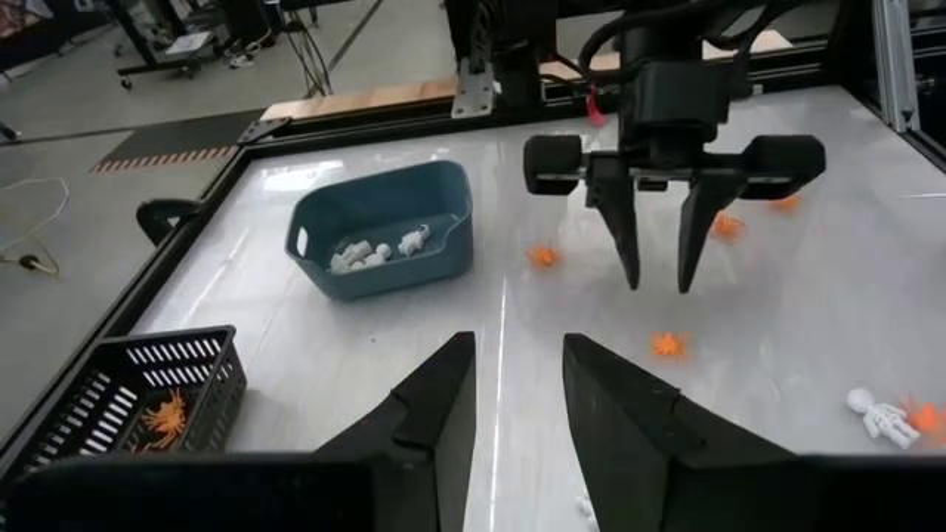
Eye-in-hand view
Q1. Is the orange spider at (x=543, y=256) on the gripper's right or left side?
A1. Right.

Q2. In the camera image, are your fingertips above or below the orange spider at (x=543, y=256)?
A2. Below.

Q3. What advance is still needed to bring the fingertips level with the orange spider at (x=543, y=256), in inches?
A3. Roughly 11.5 in.

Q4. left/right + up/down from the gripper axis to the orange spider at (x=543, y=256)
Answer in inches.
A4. Right 1.8 in / down 2.9 in.

